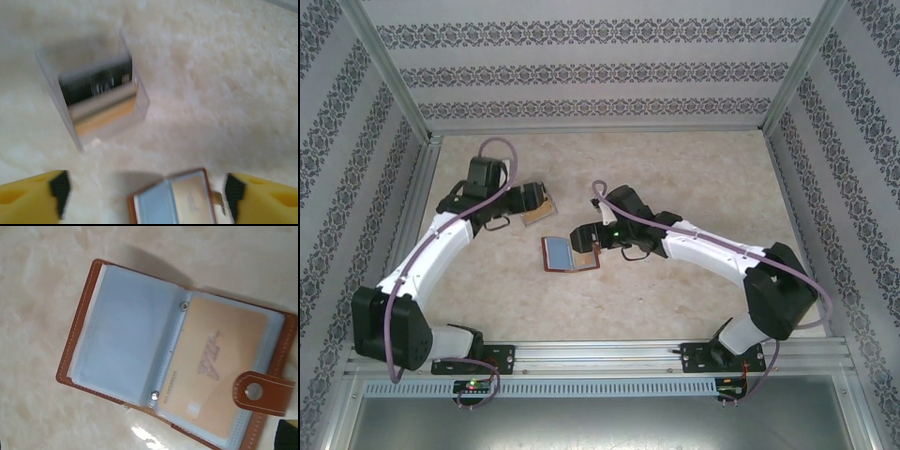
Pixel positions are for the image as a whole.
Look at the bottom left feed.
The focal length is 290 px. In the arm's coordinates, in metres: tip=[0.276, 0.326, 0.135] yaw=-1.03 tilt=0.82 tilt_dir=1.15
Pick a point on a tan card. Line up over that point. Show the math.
Tan card: at (216, 356)
Where the gripper would land: (225, 407)
Offset right in the image ≈ -0.005 m
Offset up in the image ≈ 0.033 m
Image right, in the arm's axes = (cos(yaw), sin(yaw)) = (cos(-1.03), sin(-1.03)) = (0.515, -0.857)
Image up, in the arm's axes = (-sin(yaw), cos(yaw)) = (0.857, 0.515)
Move = offset right × image right + offset up × image up = -0.005 × (0.515, -0.857) + 0.033 × (0.857, 0.515) = (0.026, 0.021) m
Target = tip + move = (0.276, 0.326) + (0.026, 0.021) = (0.302, 0.347) m
Distance to move = √(0.026² + 0.021²) = 0.033 m
Lined up already (within 0.02 m)? 0.033 ≥ 0.02, so no
